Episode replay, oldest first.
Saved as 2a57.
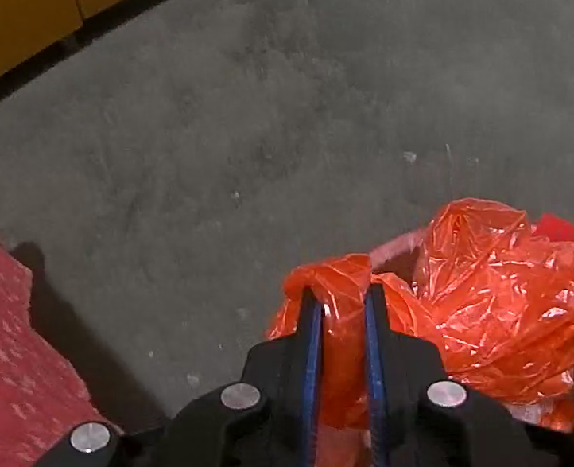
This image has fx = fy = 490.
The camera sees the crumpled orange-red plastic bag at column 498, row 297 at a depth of 127 millimetres.
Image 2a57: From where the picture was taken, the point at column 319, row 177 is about 779 millimetres away.
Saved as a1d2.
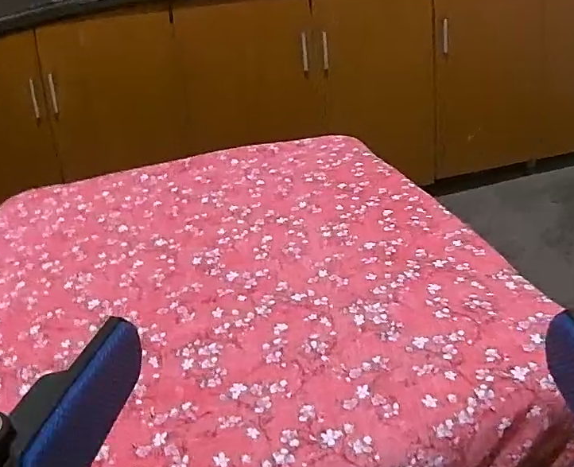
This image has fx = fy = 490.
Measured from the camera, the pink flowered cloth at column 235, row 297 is 405 millimetres away.
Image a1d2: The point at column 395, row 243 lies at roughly 453 millimetres from the camera.
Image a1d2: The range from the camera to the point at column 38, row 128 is 1198 millimetres.
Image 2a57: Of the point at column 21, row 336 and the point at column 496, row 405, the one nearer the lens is the point at column 496, row 405.
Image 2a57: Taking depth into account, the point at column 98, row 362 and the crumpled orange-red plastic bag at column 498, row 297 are 602 millimetres apart.
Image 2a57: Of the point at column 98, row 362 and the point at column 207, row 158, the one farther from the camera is the point at column 207, row 158.
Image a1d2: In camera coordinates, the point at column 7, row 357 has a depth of 345 millimetres.
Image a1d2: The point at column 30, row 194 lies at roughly 632 millimetres from the camera.
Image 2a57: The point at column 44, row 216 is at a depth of 787 millimetres.
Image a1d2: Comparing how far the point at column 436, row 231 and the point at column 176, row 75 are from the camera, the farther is the point at column 176, row 75.
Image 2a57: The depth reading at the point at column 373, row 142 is 816 millimetres.
